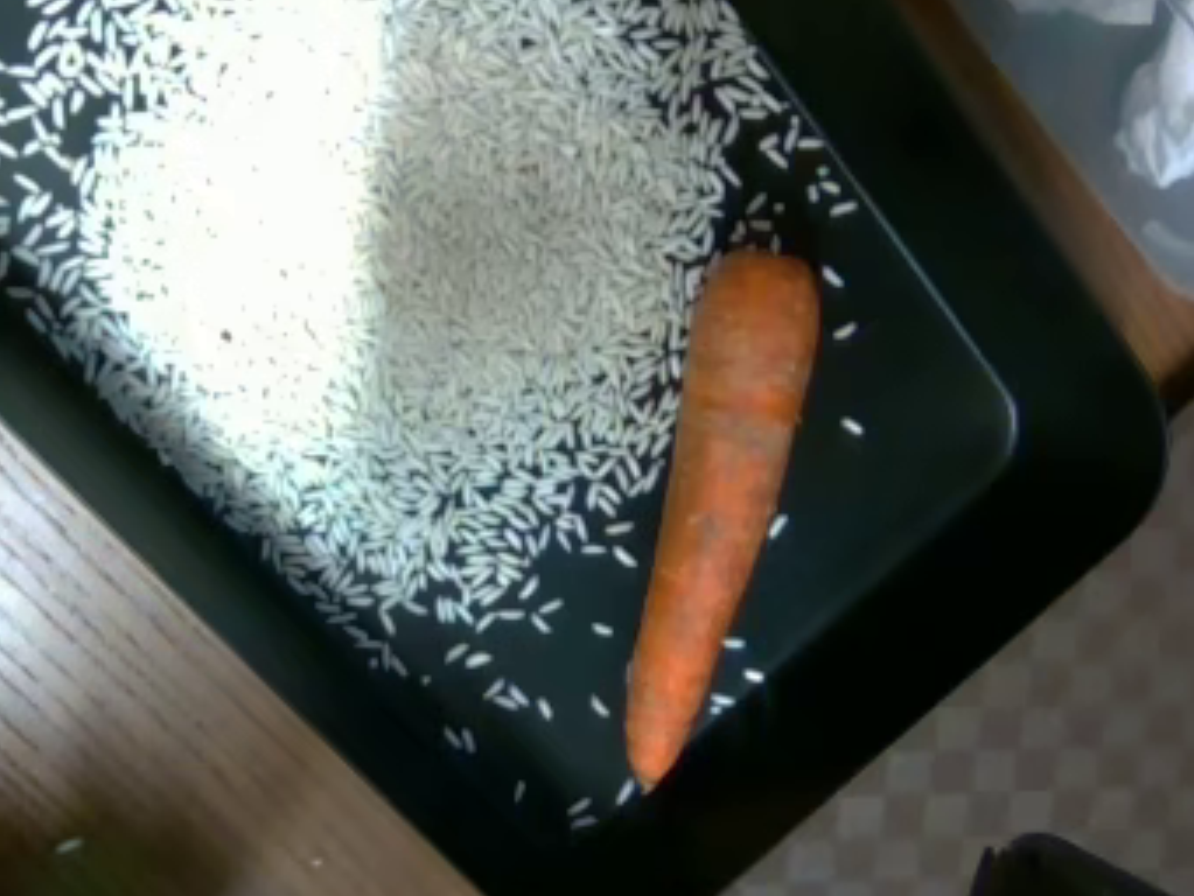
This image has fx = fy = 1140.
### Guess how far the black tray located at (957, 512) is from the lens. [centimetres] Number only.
29.1

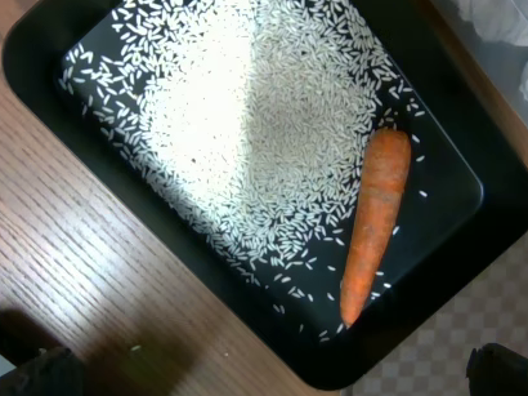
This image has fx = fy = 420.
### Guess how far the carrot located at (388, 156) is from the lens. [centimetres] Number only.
24.9

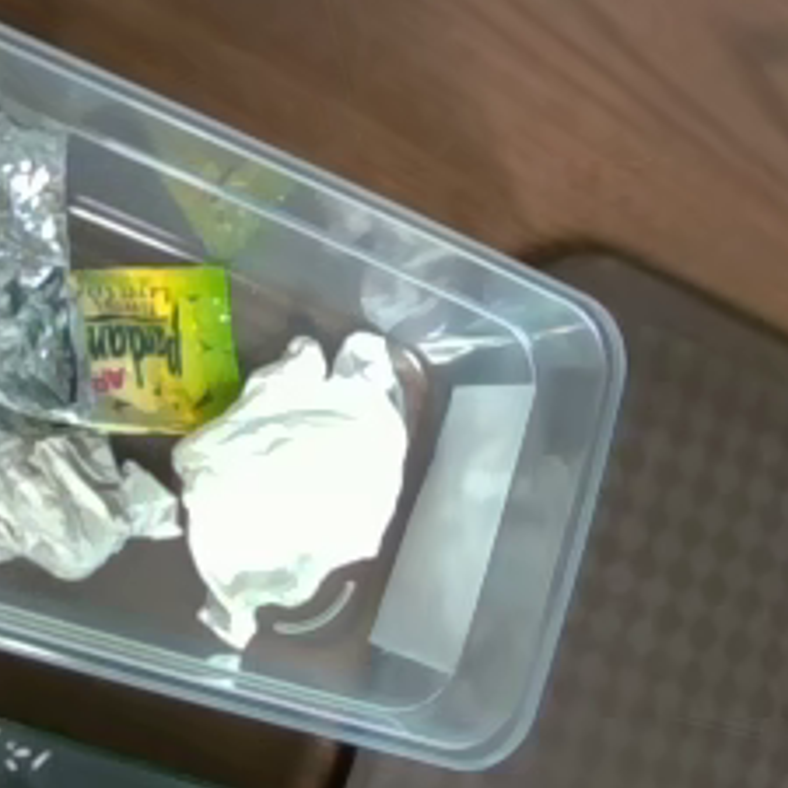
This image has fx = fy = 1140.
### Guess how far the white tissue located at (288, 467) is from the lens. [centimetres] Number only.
35.2

